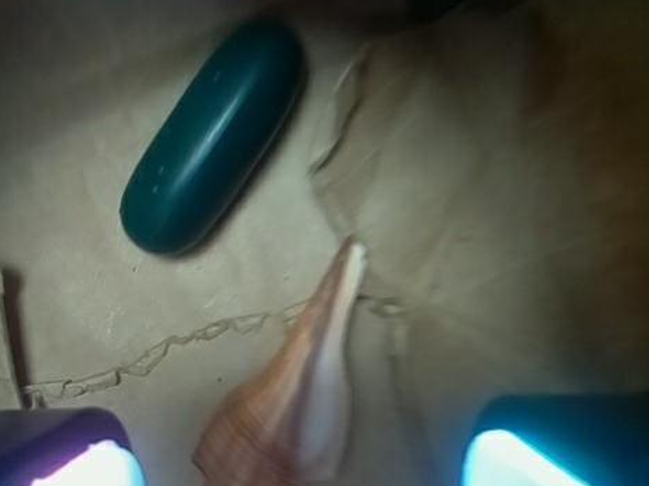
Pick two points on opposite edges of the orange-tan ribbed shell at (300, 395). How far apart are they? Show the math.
True size ≈ 3.0 cm
Opposite edges: (264, 368), (348, 432)
Apparent size = sqrt((348 - 264)^2 + (432 - 368)^2) = 106 px
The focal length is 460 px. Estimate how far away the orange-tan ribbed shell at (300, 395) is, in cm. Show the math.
Depth = focal length * true size / apparent size = 460 * 3.0 / 106 = 13.0 cm
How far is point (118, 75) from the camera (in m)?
0.129
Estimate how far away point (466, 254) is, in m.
0.133
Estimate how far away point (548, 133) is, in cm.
12.2
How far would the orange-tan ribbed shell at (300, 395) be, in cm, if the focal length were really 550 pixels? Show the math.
Depth = focal length * true size / apparent size = 550 * 3.0 / 106 = 15.6 cm
